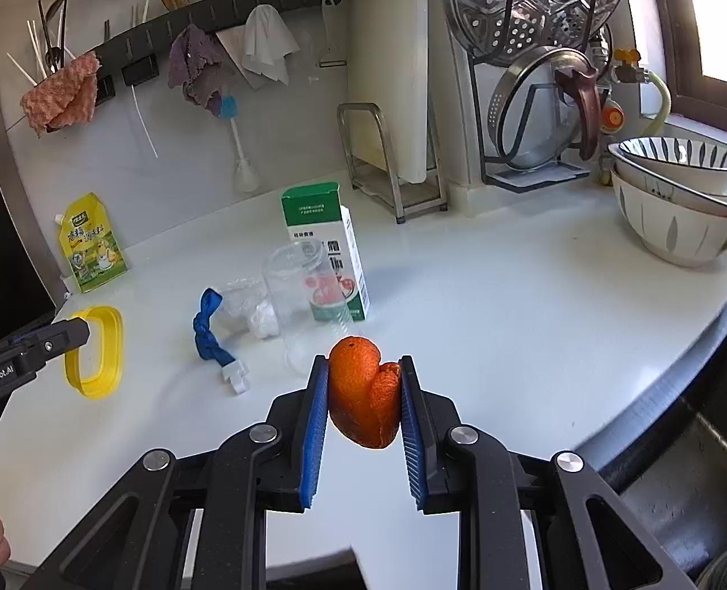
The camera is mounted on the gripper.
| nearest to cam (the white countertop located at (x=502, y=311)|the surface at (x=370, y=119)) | the white countertop located at (x=502, y=311) |
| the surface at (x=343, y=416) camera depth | 105 mm |
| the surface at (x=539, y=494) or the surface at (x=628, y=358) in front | the surface at (x=539, y=494) |
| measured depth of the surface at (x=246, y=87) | 500 mm |
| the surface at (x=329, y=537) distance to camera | 164 mm |
